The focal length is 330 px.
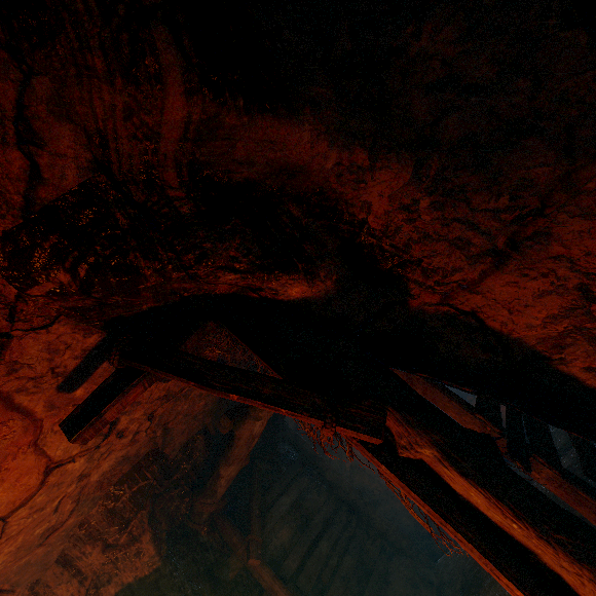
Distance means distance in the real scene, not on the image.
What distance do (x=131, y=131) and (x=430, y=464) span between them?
237 cm

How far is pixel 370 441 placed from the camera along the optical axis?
1.91 meters

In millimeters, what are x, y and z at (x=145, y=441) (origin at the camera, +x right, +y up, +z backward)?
(-1909, -1785, -3993)

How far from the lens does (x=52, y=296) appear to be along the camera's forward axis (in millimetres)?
1840

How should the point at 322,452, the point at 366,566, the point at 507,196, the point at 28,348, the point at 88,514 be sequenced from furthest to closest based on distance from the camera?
1. the point at 322,452
2. the point at 366,566
3. the point at 88,514
4. the point at 28,348
5. the point at 507,196

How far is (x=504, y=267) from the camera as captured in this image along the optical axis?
188cm

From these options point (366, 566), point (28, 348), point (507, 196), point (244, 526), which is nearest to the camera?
point (507, 196)

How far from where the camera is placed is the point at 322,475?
23.6 ft

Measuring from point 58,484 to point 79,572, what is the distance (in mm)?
2251

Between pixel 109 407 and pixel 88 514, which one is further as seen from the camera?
pixel 88 514

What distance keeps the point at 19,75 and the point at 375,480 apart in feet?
30.3

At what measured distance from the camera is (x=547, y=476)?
2938 millimetres

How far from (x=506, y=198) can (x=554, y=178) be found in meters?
0.22

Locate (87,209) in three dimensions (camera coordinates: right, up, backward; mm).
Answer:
(-1121, 472, -1712)

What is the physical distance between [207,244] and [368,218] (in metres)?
1.02

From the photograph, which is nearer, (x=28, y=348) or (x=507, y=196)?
(x=507, y=196)

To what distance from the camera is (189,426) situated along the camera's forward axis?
4600 mm

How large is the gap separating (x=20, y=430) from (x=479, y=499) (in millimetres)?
2962

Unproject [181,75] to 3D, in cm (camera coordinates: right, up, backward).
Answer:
(-52, 99, -146)

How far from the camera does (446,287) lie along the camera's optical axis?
2063 mm

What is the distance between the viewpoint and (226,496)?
5.30 meters

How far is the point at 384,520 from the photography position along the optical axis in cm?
679

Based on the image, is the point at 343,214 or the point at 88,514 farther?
the point at 88,514
